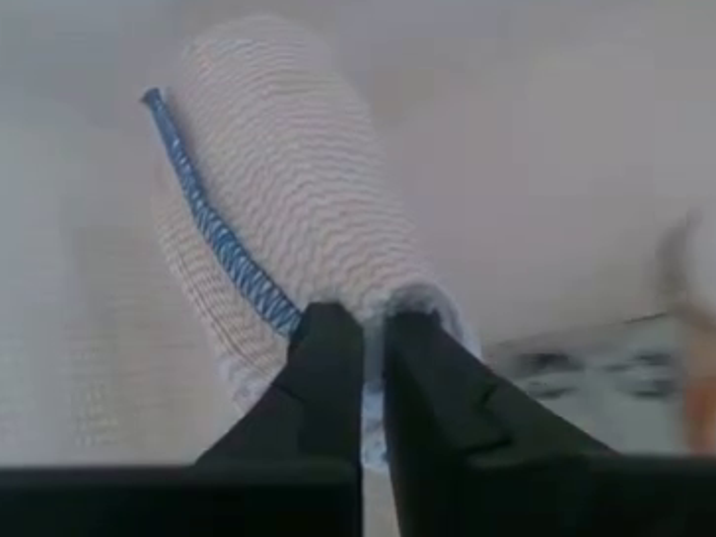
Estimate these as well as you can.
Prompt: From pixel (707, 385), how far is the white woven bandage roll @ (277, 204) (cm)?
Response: 22.5 centimeters

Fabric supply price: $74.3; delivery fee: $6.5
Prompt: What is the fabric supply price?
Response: The fabric supply price is $74.3.

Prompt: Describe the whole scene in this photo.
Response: A dark two-fingered gripper is at a whitish, ribbed piece of cloth with a blue strip along one side. The background is a blurry pale grey surface. At the right edge there is a greyish item with dark marks and a blurry orange-brown shape.

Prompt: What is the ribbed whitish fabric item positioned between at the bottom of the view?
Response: Two dark gripper fingers

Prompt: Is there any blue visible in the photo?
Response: Yes, there is.

